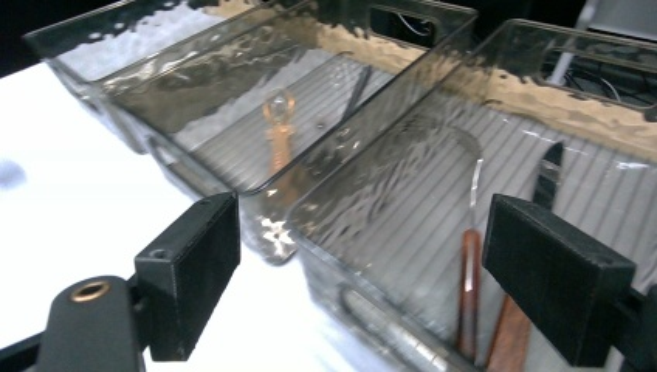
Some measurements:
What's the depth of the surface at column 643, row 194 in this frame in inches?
9.3 inches.

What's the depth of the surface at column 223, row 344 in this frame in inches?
7.5 inches.

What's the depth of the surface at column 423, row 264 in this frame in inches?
8.4 inches.

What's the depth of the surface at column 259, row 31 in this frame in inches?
13.1 inches.

